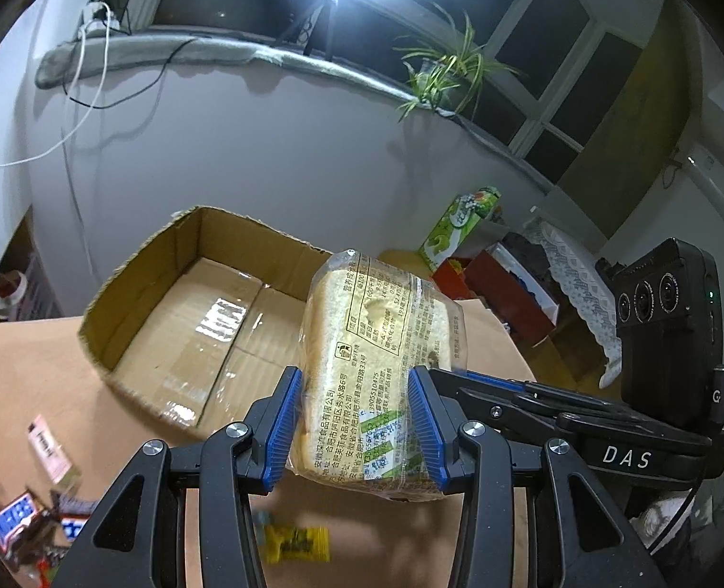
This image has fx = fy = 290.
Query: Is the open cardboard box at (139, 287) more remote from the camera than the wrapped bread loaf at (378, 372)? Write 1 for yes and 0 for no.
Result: 1
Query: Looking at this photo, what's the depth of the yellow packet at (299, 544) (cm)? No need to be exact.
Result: I'd say 13 centimetres.
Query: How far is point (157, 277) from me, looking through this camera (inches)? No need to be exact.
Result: Depth: 8 inches.
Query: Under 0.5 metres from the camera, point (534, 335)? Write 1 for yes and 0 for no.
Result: 0
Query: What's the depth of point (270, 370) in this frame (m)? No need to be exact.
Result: I'd say 0.22 metres.
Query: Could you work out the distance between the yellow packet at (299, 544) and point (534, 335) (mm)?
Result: Somewhere around 802 millimetres.
